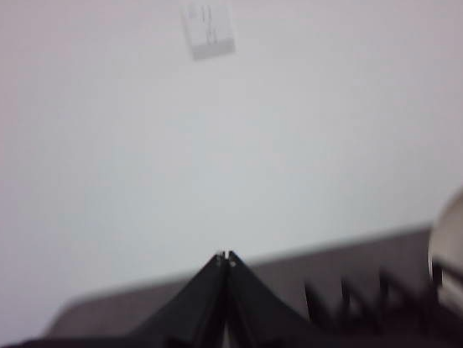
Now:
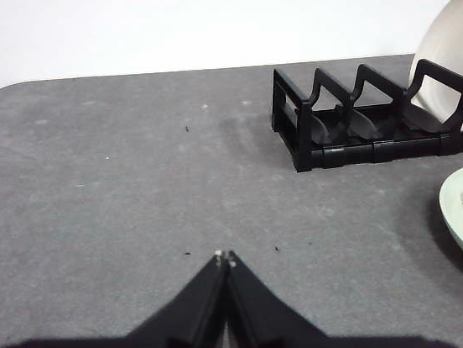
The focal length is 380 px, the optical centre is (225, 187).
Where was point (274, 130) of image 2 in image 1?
hidden
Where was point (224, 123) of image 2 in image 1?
hidden
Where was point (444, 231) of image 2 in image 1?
out of view
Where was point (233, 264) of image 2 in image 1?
on the gripper
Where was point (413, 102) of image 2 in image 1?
[438, 300]
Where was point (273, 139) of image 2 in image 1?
out of view
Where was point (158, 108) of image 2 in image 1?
hidden
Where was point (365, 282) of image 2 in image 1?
out of view
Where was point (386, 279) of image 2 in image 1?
out of view
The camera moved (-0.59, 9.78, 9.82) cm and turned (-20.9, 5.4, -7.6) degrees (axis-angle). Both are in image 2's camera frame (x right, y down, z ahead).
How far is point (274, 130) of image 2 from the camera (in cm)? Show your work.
Match in image 1: hidden, so can't triangulate
Depth ≈ 49.2 cm
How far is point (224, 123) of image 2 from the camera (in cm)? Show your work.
Match in image 1: hidden, so can't triangulate
Depth ≈ 52.1 cm
